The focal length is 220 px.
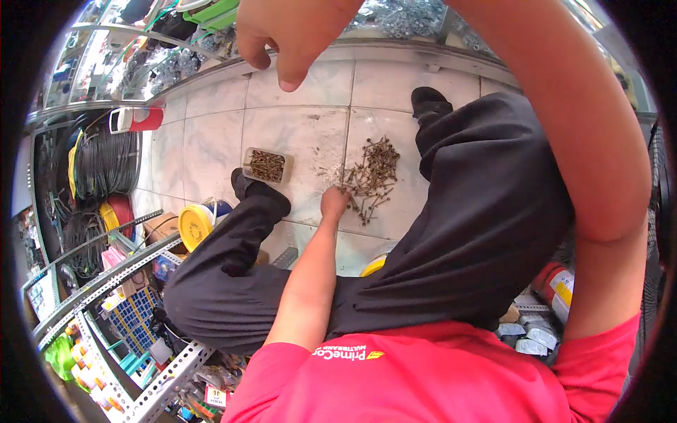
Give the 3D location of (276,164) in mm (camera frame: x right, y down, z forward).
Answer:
(-217, -161, 652)

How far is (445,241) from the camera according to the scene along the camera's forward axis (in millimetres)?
206

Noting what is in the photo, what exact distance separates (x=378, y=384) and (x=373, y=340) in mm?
63

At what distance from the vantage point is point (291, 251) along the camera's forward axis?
0.753 metres

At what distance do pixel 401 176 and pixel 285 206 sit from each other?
0.391 m

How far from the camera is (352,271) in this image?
737 mm

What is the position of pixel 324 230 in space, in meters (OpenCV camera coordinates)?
(-0.048, 0.035, 0.503)

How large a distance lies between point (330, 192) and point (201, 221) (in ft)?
1.580

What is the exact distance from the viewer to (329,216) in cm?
53.6

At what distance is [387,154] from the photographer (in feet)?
2.020

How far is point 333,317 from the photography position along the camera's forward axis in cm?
34.3

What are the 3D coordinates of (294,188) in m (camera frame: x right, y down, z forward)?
(-0.169, -0.088, 0.710)

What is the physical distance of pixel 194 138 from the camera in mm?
760

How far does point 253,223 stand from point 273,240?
0.309 m

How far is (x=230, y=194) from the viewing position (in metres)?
0.779

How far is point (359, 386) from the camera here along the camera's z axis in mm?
159

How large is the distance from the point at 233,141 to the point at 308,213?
407mm
